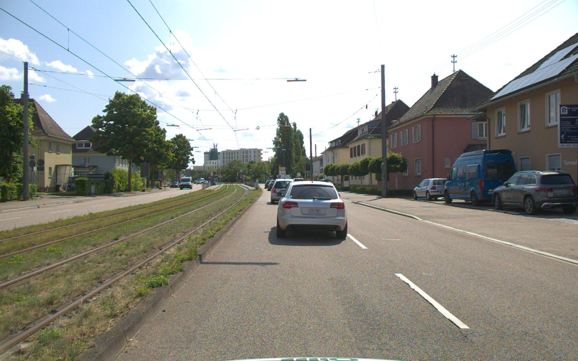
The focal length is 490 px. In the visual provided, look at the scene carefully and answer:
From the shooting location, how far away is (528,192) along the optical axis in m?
20.0

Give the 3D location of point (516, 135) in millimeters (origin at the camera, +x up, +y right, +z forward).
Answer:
(2239, 12331, 26904)

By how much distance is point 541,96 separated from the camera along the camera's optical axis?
79.9 feet

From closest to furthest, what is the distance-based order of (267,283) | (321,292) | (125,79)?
(321,292) < (267,283) < (125,79)

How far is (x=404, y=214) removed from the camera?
69.5 ft

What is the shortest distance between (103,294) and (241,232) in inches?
297

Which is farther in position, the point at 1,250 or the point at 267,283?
the point at 1,250

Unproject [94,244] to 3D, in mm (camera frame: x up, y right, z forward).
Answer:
(-1496, -4679, 11396)

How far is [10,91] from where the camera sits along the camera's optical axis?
4095 centimetres

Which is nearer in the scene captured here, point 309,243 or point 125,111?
point 309,243

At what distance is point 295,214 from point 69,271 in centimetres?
528

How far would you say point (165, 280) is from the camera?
643cm

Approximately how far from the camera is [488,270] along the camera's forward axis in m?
8.35

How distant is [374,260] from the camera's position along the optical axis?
30.7ft

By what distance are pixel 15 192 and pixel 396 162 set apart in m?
31.2

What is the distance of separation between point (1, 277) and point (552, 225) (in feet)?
49.0

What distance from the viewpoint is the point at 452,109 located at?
4201cm

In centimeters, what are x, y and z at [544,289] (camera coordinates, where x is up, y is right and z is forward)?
(-153, 360, 698)

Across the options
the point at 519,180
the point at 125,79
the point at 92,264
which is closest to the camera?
the point at 92,264

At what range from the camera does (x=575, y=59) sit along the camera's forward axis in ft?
73.2

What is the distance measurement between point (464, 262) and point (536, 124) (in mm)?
18593

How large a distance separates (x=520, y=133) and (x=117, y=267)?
949 inches
